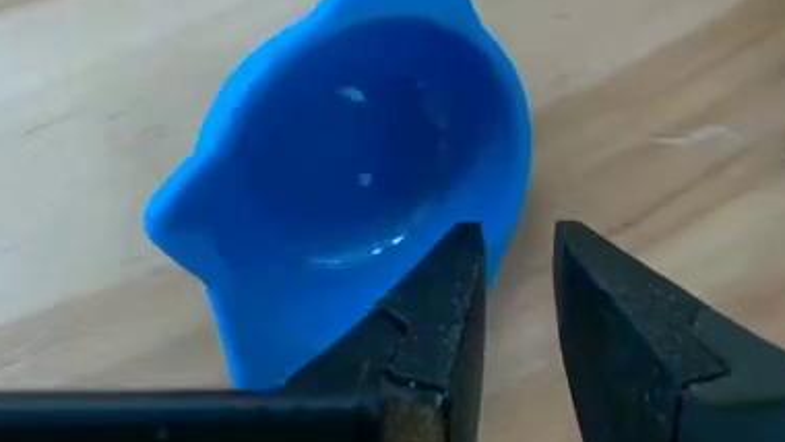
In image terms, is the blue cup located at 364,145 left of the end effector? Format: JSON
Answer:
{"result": true}
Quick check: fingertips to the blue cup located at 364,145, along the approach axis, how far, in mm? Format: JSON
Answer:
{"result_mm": 8}
